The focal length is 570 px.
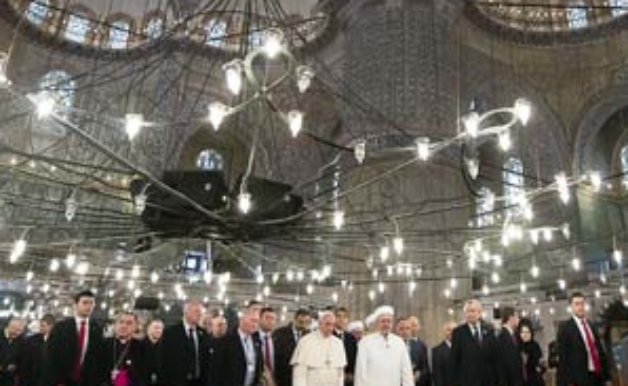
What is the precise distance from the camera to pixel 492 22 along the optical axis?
51.0 feet

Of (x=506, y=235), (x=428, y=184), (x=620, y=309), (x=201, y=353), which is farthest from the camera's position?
(x=620, y=309)

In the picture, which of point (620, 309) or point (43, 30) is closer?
point (620, 309)

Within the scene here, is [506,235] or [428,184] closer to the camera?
[506,235]

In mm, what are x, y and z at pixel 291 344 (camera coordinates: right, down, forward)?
(-153, 1360, 5508)

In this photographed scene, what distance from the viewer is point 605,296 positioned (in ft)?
47.8

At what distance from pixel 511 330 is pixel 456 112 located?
7.95 m

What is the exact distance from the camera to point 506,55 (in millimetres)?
16454

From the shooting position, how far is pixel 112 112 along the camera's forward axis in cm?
1897

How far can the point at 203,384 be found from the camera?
5.18 m

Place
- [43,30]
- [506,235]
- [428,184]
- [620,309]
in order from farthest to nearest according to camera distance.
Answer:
[43,30]
[620,309]
[428,184]
[506,235]

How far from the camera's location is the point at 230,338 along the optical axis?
472cm

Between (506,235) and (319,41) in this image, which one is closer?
(506,235)

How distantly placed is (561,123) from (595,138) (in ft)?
3.69

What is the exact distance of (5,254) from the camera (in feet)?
51.5

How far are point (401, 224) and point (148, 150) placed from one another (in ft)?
31.4

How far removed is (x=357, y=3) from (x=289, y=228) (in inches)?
297

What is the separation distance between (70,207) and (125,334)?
14.0ft

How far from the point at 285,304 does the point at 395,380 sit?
11164 mm

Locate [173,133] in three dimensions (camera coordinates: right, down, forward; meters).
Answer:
(-4.10, -1.88, 17.97)

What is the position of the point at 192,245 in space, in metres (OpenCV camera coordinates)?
(-3.69, 1.56, 19.25)

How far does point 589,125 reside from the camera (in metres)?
16.5

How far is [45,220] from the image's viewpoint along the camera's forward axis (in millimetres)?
16868
